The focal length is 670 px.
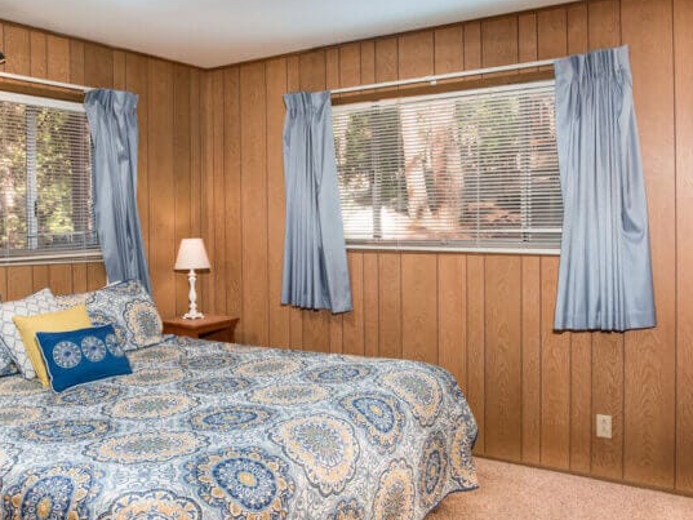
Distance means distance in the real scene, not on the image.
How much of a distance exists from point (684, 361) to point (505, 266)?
99 cm

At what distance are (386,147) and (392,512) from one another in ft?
7.47

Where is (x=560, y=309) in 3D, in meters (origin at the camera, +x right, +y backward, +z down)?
(1.12, -3.57, 0.25)

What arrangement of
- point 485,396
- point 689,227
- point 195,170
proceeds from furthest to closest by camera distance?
point 195,170
point 485,396
point 689,227

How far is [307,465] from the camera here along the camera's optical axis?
7.00ft

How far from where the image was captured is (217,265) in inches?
193

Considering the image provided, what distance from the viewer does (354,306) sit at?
14.2 ft

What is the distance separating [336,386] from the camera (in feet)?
8.99

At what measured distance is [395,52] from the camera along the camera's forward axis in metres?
4.04

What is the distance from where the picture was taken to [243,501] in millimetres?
1860

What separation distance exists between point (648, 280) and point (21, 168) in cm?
338

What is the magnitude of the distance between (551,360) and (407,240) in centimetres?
108

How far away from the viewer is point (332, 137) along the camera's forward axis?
4.23m

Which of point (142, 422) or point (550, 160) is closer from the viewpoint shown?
point (142, 422)

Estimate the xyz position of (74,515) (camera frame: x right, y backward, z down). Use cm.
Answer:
(-70, -172, 65)

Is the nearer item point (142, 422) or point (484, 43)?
point (142, 422)

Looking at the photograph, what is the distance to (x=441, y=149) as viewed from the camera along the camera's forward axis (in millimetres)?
3929

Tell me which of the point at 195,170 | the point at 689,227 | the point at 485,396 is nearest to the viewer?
the point at 689,227

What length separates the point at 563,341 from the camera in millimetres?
3647

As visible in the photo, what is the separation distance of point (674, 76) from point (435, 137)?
128 centimetres

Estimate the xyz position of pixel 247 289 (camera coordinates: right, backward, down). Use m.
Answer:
(-0.71, -4.76, 0.20)

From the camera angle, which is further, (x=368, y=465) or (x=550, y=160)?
(x=550, y=160)

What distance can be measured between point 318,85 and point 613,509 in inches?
116
